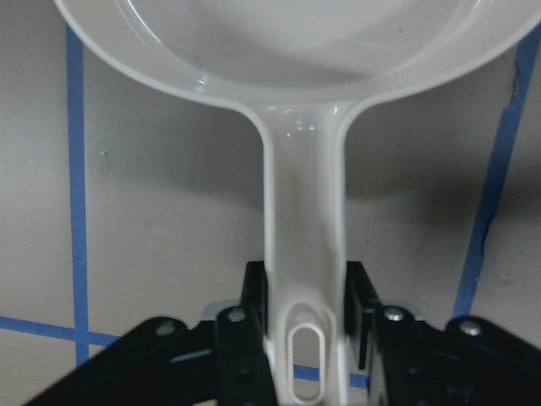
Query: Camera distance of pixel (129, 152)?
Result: about 22.9 centimeters
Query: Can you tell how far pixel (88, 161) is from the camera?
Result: about 23.3 centimeters
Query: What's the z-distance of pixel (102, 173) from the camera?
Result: about 23.3 centimeters
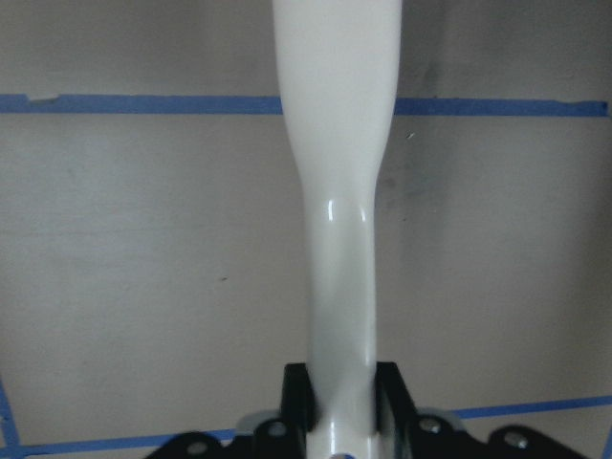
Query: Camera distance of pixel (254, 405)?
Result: about 32.1 centimeters
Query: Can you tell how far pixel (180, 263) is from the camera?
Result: about 27.4 centimeters
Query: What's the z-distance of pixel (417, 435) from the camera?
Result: about 10.8 centimeters
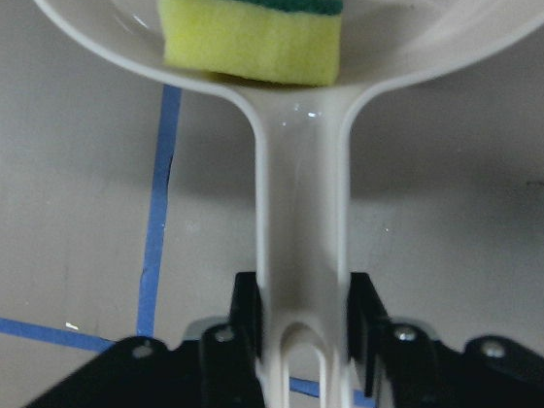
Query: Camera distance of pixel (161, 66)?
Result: about 16.0 centimeters
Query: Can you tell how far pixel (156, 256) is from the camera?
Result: about 25.0 centimeters
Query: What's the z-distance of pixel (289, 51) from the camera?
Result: about 15.6 centimeters
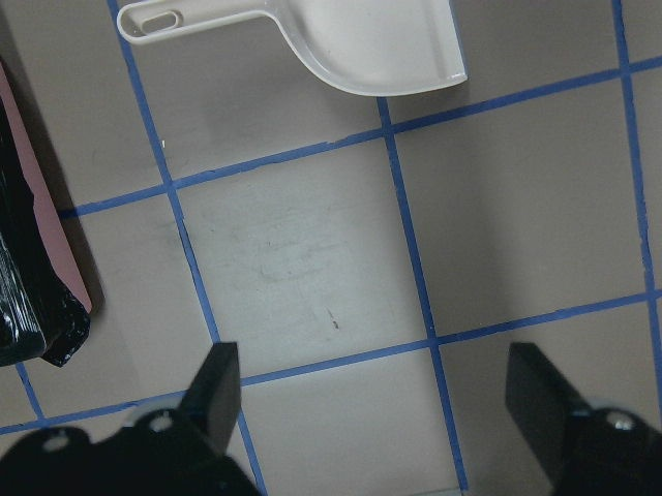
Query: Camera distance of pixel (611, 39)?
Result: about 47.6 centimeters
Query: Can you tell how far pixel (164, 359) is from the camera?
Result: about 53.9 centimeters
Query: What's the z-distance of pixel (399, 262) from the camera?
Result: about 51.3 centimeters
